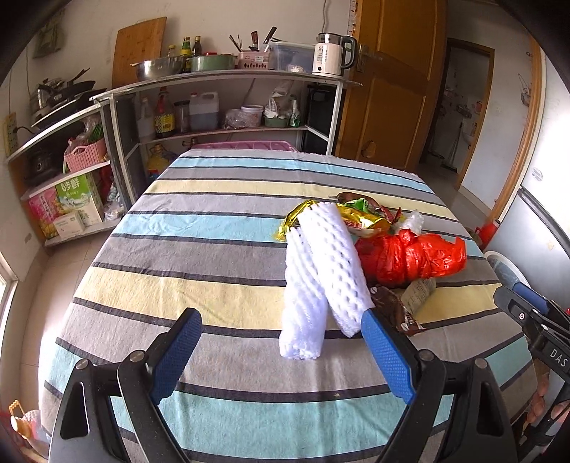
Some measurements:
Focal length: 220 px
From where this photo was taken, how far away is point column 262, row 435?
About 10.5 centimeters
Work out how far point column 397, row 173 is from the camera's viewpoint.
About 45.3 centimeters
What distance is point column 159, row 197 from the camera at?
About 29.3 centimeters
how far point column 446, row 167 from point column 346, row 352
About 377.4 centimeters
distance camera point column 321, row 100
About 112.4 centimeters
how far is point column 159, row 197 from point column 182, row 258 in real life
About 14.8 centimeters
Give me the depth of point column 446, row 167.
About 257.3 centimeters
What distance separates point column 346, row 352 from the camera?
About 15.5 centimeters
